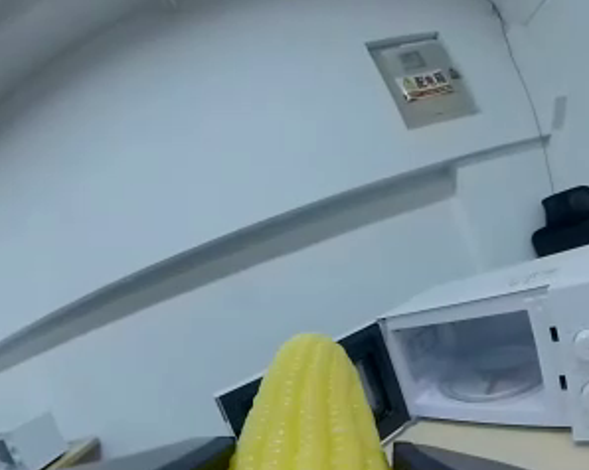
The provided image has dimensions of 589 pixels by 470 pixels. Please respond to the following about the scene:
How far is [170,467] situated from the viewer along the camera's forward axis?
55 mm

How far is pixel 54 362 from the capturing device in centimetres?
140.2

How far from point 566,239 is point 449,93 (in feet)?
3.165

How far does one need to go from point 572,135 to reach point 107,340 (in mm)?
2734

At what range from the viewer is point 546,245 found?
1.214 meters

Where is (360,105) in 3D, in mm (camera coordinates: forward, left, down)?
(1455, -316, -649)

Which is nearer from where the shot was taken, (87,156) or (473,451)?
(473,451)

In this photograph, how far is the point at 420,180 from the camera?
151.4 centimetres

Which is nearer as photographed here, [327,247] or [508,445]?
[508,445]

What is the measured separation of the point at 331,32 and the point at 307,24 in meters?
0.140

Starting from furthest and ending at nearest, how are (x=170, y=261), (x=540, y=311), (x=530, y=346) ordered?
(x=170, y=261) > (x=530, y=346) > (x=540, y=311)

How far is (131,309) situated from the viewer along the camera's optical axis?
1.443 m

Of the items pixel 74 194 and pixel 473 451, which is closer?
pixel 473 451

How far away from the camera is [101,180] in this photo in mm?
1463

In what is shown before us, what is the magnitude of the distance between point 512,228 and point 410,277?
0.617 meters

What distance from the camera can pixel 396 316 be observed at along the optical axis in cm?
56.5

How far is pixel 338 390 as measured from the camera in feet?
0.316

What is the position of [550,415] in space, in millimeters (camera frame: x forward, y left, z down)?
(317, -407, 266)

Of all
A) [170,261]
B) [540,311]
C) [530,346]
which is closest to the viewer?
[540,311]

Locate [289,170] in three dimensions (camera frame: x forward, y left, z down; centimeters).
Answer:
(140.7, 2.4, -29.8)

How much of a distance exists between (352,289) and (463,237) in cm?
65.6

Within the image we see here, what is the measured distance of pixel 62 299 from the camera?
1.366 metres

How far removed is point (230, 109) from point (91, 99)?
0.867 m
